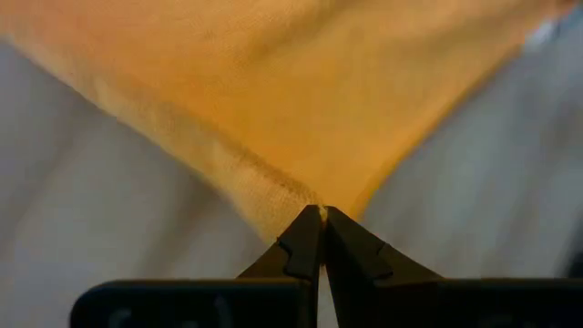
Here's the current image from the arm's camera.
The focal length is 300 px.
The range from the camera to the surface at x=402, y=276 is 5.8 cm.
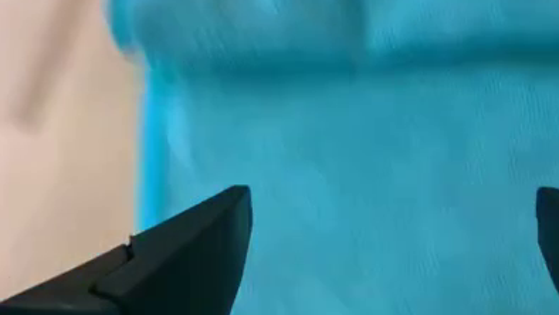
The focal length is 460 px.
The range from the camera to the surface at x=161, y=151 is 16.1 cm.
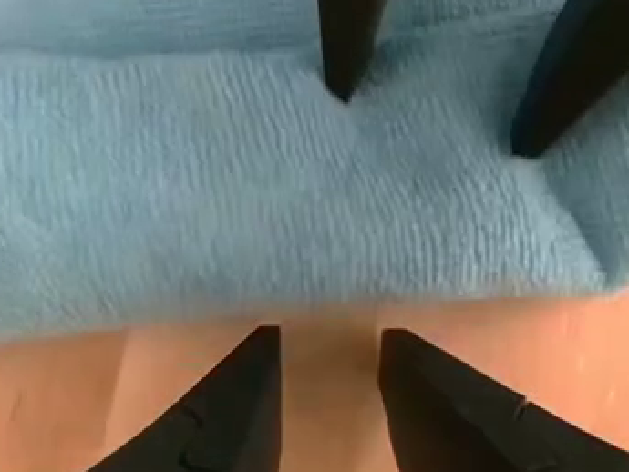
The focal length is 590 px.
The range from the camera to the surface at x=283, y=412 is 10.8 cm.
